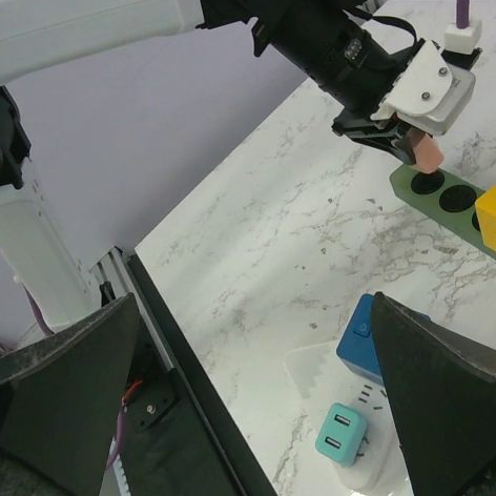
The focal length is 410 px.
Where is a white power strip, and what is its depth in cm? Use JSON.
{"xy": [325, 384], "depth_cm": 38.3}
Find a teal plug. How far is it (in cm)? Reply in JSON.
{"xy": [346, 426], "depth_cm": 31.7}
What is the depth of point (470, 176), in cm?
47.9
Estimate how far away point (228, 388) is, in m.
0.491
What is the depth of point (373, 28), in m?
0.776
